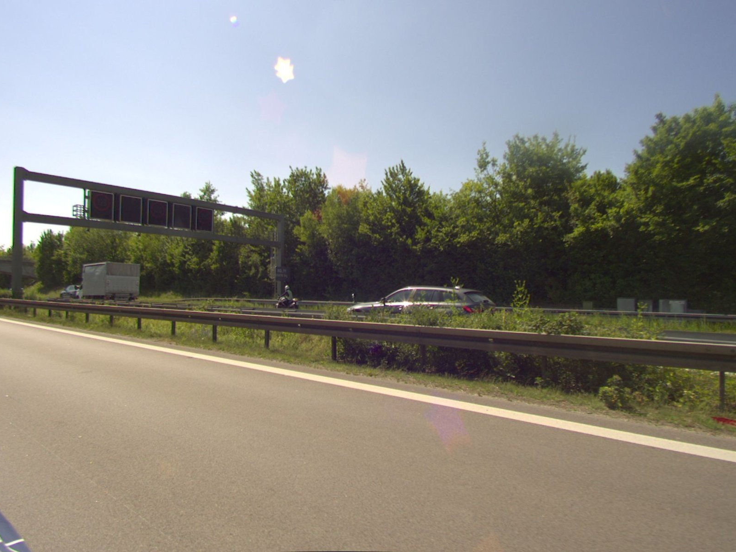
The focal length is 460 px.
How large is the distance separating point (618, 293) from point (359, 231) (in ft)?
61.4

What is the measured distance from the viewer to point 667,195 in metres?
23.8

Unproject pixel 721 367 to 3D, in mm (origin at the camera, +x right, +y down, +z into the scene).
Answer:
(3935, 989, 5372)

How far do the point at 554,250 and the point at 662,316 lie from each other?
26.1ft

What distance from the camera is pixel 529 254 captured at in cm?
2975

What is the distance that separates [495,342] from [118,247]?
7528 centimetres

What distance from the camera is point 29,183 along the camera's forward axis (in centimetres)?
2624

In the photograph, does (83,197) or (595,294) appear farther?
(83,197)

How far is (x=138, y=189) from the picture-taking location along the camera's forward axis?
30785mm

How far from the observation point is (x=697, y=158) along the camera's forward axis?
25.7m

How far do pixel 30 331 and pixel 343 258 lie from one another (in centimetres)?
2493

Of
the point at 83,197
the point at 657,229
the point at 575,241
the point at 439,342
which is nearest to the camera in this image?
the point at 439,342

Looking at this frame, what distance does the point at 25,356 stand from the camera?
9544 mm

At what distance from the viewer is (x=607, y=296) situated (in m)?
26.7

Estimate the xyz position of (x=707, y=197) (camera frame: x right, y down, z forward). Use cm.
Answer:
(1668, -378, 2368)

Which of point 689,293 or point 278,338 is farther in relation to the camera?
point 689,293

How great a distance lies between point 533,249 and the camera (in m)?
28.5

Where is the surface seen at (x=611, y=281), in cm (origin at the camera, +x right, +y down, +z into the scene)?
(1355, 31, 2654)

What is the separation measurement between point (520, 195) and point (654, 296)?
9.76 m

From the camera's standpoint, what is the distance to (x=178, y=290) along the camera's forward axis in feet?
186

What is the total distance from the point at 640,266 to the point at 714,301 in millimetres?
3583

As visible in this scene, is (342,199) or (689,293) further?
(342,199)

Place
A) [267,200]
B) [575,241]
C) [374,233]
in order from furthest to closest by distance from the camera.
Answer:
[267,200], [374,233], [575,241]
